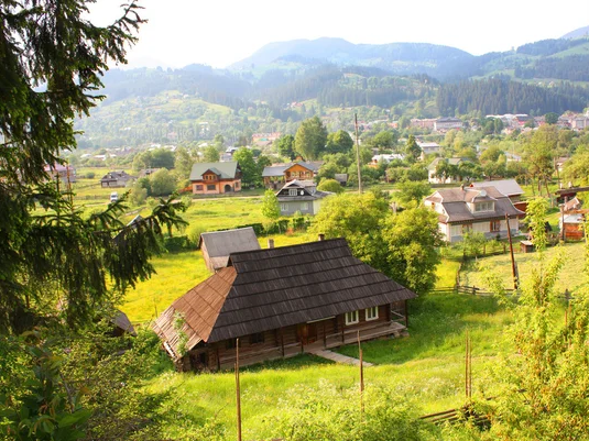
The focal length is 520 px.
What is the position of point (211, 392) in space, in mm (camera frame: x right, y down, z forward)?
(-2572, 5353, 16111)

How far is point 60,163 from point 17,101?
1.33 m

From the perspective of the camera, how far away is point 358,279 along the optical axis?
23125 millimetres

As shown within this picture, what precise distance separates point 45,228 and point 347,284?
17.6 metres

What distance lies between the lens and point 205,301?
22.0 meters

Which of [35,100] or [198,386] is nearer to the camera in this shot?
[35,100]

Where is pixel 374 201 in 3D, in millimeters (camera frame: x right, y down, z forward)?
(4719, -1096, 30400)

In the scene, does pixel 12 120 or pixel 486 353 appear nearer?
pixel 12 120

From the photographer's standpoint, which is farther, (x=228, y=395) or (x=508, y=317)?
(x=508, y=317)

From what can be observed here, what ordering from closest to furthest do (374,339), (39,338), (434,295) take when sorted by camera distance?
(39,338) < (374,339) < (434,295)

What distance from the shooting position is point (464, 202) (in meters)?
45.9

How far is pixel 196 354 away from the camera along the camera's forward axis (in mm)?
20105

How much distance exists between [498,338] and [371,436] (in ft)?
51.5

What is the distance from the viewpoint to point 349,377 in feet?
55.1

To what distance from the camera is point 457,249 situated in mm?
41475

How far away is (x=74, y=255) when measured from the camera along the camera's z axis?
21.1 ft

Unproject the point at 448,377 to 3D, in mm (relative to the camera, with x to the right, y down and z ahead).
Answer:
(4943, 5049, 16620)

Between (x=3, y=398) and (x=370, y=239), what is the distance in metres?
24.5

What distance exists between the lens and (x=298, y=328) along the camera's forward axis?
21813mm

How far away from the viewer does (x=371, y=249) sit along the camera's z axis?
27334mm

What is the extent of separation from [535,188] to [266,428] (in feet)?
229

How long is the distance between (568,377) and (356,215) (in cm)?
2184

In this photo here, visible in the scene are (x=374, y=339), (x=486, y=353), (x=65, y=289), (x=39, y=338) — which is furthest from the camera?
(x=374, y=339)
